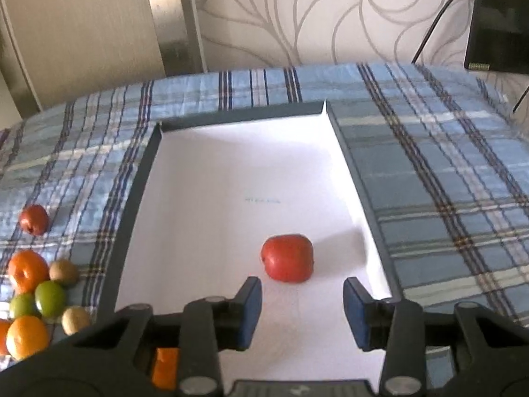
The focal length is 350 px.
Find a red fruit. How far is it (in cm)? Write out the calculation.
Location: (287, 257)
Opposite edges: (261, 261), (313, 257)
Span in the image = √((313 − 261)² + (261 − 257)²) = 52 px
True span ≈ 3.4 cm
Depth = focal length × true span / span in the image = 350 × 3.4 / 52 = 22.9 cm
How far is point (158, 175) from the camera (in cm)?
30.0
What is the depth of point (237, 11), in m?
0.51
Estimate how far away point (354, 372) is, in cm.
18.6
